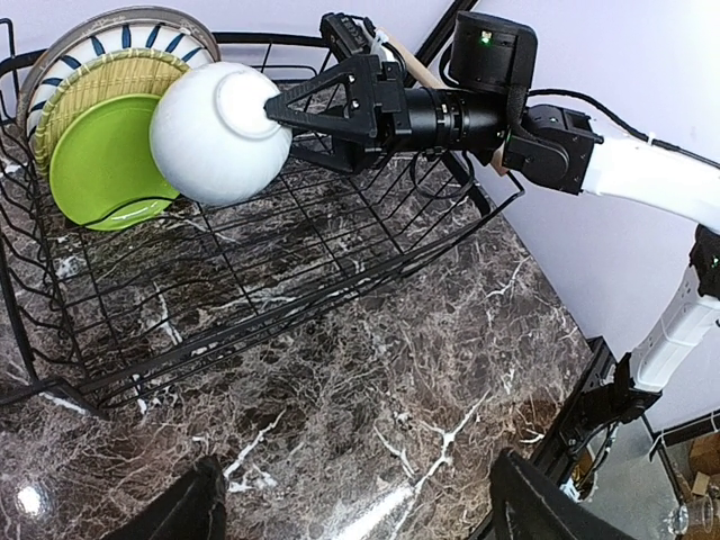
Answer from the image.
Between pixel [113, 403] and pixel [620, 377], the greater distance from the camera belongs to pixel [620, 377].
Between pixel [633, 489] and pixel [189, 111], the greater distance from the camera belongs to pixel [633, 489].
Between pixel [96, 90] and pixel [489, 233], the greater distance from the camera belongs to pixel [489, 233].
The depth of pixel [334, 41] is 30.0 centimetres.
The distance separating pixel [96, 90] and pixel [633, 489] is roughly 98.4 centimetres.
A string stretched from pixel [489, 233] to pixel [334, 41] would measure 46.3 centimetres.
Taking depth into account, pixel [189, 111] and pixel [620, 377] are 61.4 centimetres apart.
